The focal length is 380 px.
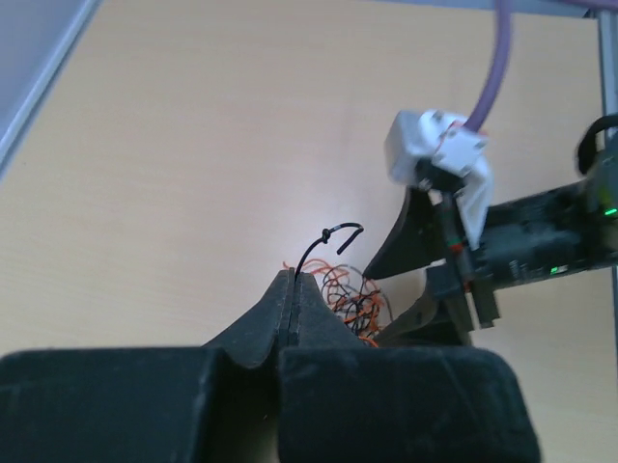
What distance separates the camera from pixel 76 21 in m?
0.562

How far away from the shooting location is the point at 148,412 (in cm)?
3.0

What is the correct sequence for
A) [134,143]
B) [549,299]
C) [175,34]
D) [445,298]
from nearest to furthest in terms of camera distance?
[445,298], [549,299], [134,143], [175,34]

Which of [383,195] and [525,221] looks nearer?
[525,221]

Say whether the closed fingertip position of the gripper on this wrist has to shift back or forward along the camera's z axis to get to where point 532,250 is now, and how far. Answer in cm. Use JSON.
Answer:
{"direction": "forward", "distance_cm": 7.1}

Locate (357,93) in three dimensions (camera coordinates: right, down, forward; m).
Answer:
(0.058, -0.182, 0.477)

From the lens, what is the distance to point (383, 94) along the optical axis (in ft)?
1.553

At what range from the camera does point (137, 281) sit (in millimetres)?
409

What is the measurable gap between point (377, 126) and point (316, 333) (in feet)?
1.349

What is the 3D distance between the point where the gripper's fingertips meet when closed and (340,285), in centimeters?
24.8

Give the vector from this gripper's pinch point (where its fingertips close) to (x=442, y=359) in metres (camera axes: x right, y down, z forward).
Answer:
(0.017, -0.005, -0.116)

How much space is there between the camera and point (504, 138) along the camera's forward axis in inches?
17.32

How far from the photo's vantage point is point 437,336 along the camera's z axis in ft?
0.837

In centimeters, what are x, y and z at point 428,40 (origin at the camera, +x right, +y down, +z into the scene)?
(15.5, -26.3, 49.9)

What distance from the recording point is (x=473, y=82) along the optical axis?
47.0 centimetres

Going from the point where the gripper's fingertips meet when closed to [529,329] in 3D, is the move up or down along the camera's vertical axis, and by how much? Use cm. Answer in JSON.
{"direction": "down", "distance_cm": 7.4}

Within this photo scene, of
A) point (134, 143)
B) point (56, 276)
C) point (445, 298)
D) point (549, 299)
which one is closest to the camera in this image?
point (445, 298)

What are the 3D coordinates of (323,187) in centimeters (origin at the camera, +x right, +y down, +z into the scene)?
(1.3, -5.7, 43.4)

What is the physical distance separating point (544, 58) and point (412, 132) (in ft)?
1.342

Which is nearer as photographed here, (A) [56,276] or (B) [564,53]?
(A) [56,276]

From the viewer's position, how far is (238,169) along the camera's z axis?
0.450 metres

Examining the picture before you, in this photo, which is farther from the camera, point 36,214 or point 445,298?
point 36,214

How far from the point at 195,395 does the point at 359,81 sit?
0.503 metres

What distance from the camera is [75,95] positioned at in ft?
1.663

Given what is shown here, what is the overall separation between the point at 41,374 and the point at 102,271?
0.436 m

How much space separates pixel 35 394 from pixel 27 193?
54.0cm

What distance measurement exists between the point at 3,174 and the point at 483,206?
554mm
